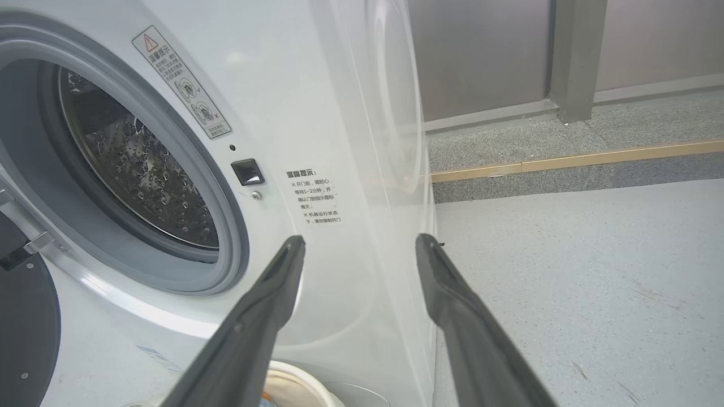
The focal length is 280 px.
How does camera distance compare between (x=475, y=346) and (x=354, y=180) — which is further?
(x=354, y=180)

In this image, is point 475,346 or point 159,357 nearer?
point 475,346

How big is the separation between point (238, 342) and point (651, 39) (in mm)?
1317

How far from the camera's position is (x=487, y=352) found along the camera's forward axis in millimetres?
60

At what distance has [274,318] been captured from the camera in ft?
0.252

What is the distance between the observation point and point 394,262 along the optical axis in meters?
0.263

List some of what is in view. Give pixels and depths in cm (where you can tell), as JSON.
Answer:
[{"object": "brass strip", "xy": [565, 161], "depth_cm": 76.6}, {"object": "drum", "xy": [142, 170], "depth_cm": 52.4}, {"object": "washing machine door", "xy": [22, 328]}]

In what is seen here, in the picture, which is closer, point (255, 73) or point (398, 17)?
point (255, 73)

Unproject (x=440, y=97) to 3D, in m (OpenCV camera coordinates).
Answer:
(0.313, -0.400, 1.038)

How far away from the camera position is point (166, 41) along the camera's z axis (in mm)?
179

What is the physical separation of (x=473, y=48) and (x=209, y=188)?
100.2 cm

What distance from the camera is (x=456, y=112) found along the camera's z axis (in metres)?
1.058

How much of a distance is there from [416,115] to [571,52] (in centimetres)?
70.9

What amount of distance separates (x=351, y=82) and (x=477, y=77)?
38.61 inches

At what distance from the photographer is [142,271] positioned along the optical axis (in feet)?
1.283

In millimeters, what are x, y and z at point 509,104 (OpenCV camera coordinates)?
(561, -364, 1008)

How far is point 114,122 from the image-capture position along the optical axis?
47.5 cm

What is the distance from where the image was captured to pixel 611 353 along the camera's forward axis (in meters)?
0.450
